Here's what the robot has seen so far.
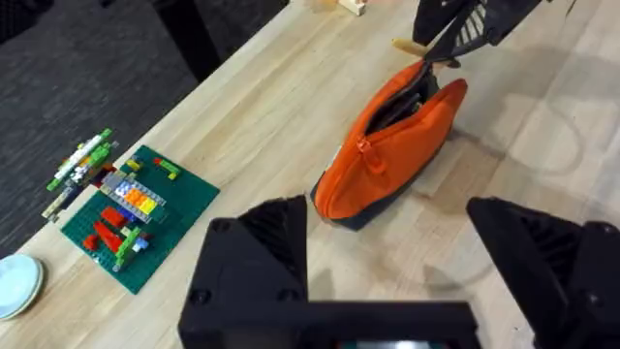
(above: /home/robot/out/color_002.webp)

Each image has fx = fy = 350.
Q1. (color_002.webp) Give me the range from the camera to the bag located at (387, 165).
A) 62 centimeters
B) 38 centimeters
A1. B)

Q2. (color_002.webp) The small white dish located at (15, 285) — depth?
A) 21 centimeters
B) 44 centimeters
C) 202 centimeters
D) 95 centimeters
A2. B)

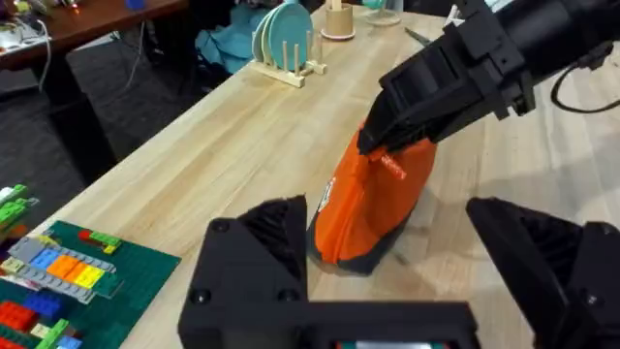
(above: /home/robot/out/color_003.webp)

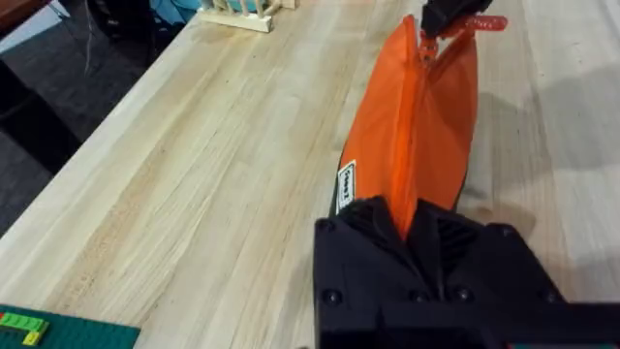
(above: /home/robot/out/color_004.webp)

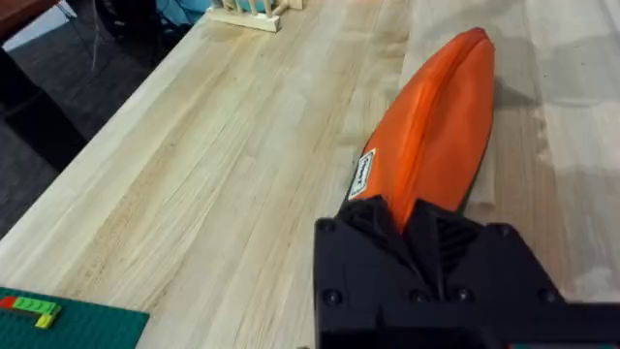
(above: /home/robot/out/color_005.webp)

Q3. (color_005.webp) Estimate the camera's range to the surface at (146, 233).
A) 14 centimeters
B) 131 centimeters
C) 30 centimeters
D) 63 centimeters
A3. C)

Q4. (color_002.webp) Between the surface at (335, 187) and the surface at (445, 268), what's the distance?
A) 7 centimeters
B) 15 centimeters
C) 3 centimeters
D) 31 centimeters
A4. B)

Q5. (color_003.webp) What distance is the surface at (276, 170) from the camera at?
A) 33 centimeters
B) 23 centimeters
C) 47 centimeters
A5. C)

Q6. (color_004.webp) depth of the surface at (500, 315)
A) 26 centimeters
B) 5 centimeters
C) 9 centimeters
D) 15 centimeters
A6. C)

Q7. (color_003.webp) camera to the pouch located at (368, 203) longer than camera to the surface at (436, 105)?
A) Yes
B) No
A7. A)

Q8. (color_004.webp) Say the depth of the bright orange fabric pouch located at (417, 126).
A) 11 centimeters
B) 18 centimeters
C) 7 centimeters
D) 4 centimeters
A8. B)

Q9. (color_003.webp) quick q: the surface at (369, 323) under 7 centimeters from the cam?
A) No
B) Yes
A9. A)

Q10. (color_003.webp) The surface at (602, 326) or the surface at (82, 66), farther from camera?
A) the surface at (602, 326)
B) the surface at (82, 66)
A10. B)

